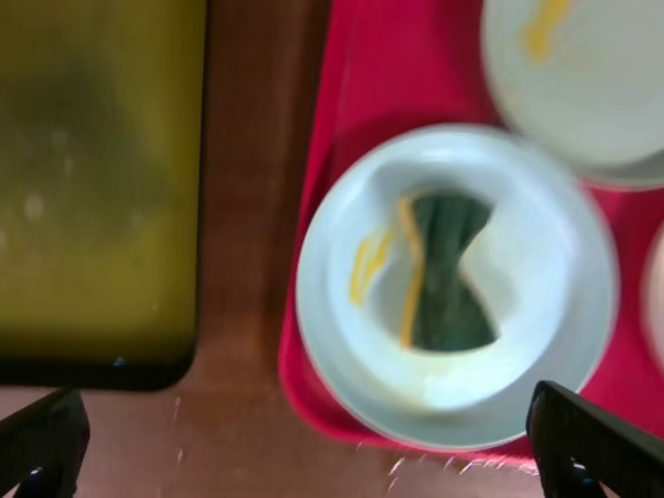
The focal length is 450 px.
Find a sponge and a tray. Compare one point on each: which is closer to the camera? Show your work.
Sponge: at (443, 216), depth ≈ 24.8 cm
Tray: at (403, 78), depth ≈ 28.4 cm
Comparison: 24.8 < 28.4
Closer: sponge
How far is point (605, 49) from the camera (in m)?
0.281
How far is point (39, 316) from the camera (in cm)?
27.2
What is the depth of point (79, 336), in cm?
27.3
